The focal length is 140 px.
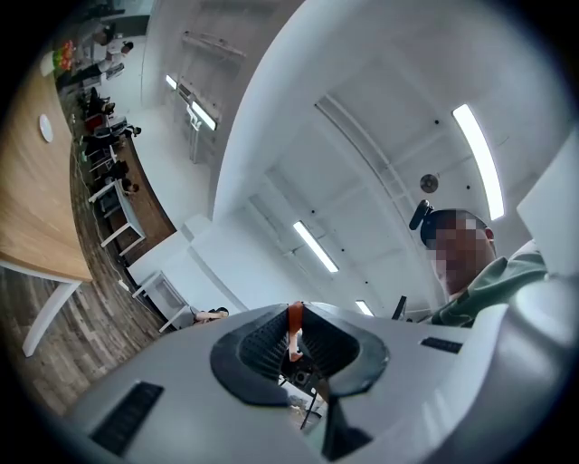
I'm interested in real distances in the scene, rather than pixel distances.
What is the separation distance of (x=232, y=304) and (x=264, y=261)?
4.172 feet

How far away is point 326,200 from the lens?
2.573 m

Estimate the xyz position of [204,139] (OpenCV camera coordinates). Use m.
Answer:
(-2.381, -2.654, 2.941)

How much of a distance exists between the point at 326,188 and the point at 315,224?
82.3cm

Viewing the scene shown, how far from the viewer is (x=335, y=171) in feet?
7.087

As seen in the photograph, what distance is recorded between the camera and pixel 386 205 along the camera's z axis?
72.30 inches

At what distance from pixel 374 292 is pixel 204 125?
20.183ft

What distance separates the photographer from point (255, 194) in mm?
3330

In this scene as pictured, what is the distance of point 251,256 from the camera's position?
3.253 metres

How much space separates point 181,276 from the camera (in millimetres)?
2323

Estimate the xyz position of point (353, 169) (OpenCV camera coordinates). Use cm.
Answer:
(99.5, -106.9, 196.8)

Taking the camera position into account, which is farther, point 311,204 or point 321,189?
point 311,204

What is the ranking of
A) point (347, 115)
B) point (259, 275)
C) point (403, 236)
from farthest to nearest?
point (259, 275) > point (403, 236) > point (347, 115)

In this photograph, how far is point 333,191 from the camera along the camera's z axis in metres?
2.390

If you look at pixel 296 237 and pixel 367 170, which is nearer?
pixel 367 170

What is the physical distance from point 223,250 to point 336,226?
2568mm

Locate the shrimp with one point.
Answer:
(295, 319)

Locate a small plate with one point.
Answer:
(44, 128)

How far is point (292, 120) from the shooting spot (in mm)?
1673
